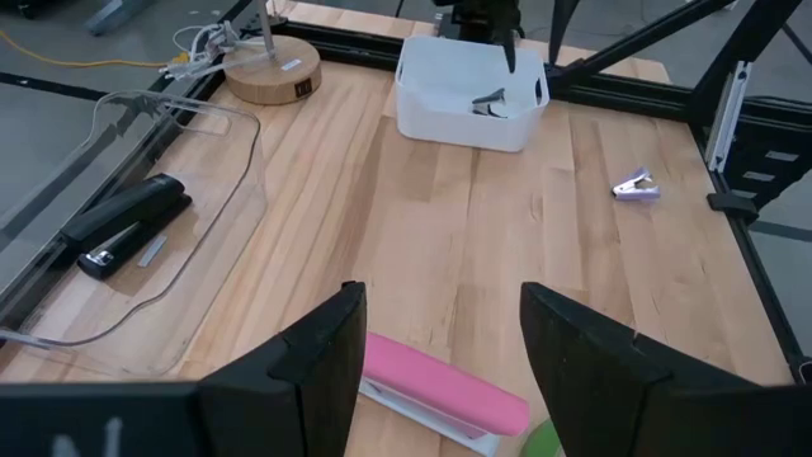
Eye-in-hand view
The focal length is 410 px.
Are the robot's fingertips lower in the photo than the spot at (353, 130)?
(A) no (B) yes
B

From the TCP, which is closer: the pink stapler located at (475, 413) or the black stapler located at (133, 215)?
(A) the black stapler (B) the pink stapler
B

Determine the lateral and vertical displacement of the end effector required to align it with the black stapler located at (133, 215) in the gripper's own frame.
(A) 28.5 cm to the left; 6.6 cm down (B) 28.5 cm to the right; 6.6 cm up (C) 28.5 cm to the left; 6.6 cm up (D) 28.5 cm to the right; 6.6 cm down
A

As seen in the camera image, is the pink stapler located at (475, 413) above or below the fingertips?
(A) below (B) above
A

